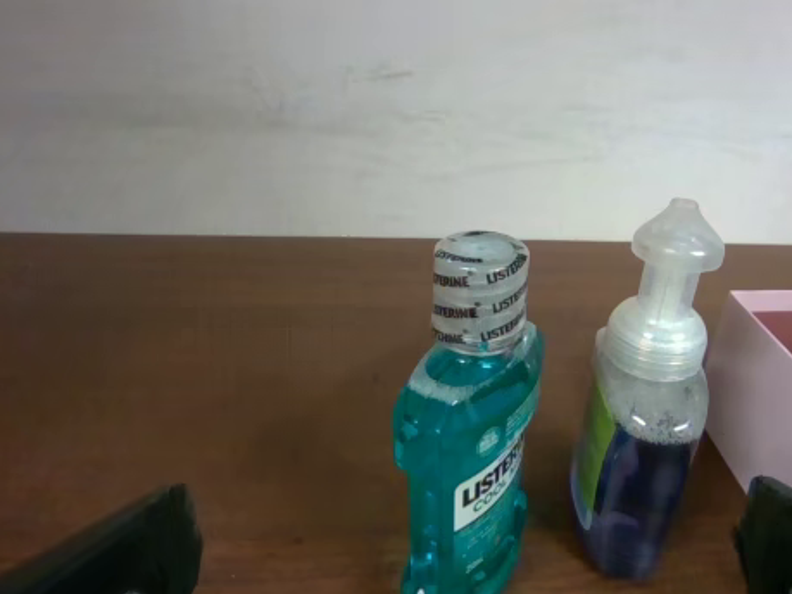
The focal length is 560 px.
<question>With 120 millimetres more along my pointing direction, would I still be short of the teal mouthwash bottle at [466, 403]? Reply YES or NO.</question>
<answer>NO</answer>
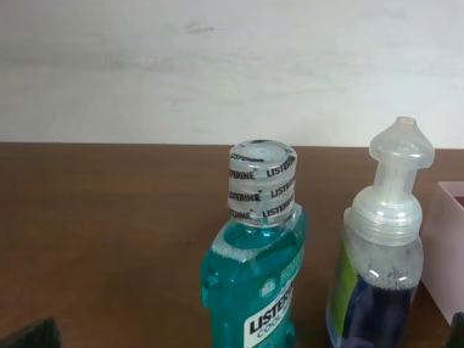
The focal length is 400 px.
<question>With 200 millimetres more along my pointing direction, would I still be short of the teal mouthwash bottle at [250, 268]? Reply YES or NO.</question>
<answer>NO</answer>
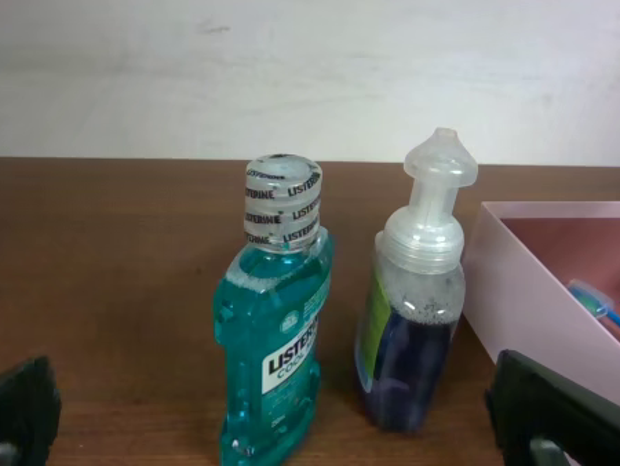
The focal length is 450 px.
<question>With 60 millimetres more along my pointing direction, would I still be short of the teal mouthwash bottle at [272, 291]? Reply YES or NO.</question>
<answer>YES</answer>
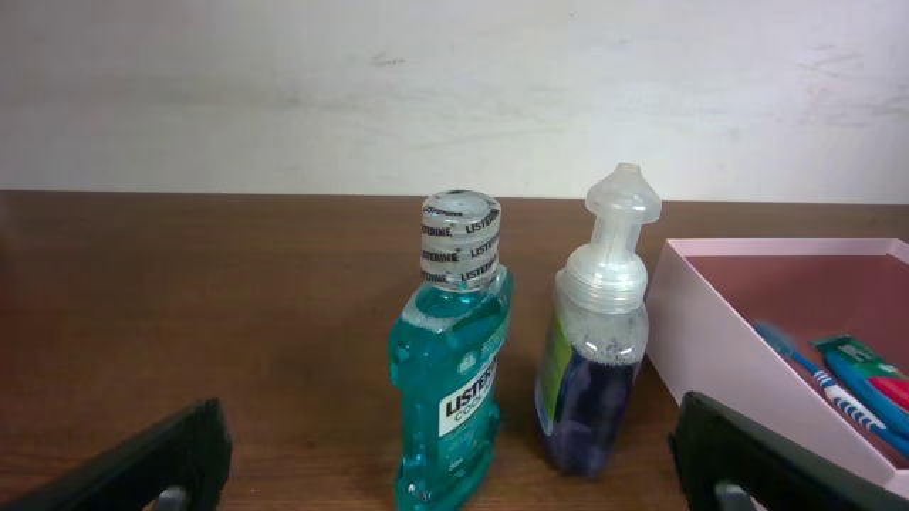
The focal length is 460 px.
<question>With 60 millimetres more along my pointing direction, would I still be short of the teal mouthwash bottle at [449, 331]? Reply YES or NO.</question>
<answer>YES</answer>
